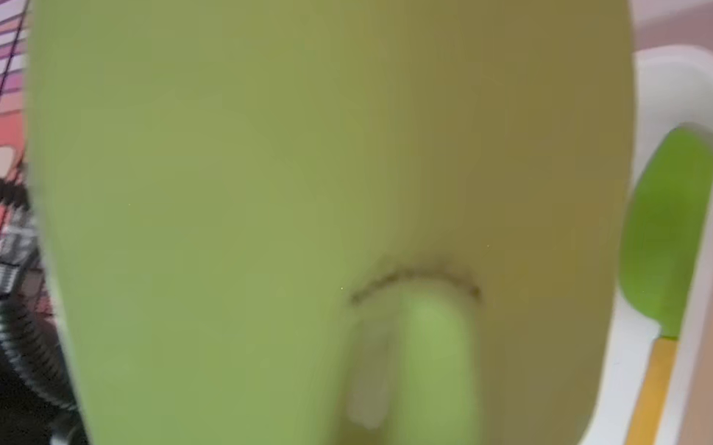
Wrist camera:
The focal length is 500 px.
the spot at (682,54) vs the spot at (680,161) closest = The spot at (682,54)
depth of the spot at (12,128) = 60.4 cm
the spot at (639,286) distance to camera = 27.4 cm
